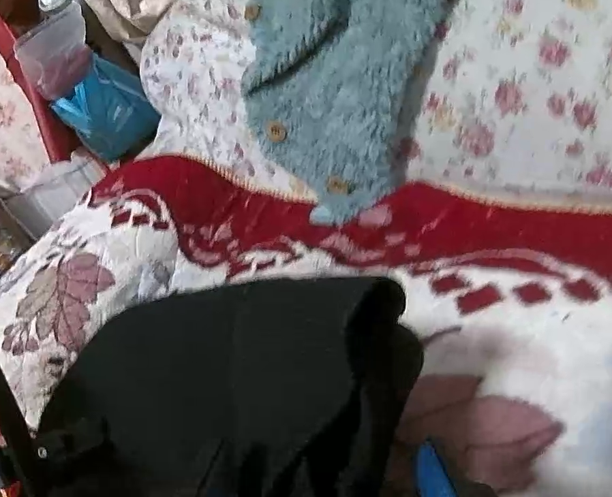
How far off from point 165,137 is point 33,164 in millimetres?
817

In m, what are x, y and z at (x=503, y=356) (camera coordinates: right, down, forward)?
(0.098, 0.050, 0.187)

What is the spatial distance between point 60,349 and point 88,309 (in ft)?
0.197

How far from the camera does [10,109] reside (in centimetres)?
114.2

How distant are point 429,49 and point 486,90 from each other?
0.072 meters

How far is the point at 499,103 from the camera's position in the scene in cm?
31.8

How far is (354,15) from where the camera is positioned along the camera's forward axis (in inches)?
15.33

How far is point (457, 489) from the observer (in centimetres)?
7.9

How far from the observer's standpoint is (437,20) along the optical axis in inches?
13.26

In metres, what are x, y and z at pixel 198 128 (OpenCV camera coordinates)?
(-0.178, -0.208, 0.674)

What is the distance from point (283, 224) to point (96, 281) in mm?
242

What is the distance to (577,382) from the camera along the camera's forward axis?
154 mm

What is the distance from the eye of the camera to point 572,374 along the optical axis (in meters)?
0.159

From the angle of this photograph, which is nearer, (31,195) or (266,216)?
(266,216)

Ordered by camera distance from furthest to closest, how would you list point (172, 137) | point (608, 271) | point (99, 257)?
1. point (172, 137)
2. point (99, 257)
3. point (608, 271)

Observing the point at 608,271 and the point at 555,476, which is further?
the point at 608,271

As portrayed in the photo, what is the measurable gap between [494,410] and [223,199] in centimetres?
47.2

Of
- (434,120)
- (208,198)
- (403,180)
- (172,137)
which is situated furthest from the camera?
(172,137)

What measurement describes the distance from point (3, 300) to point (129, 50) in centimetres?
88.3

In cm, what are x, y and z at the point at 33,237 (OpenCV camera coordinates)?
(-99.1, -9.3, 130.8)

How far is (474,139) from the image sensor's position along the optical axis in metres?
0.343

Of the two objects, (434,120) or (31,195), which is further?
(31,195)

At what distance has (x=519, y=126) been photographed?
310mm
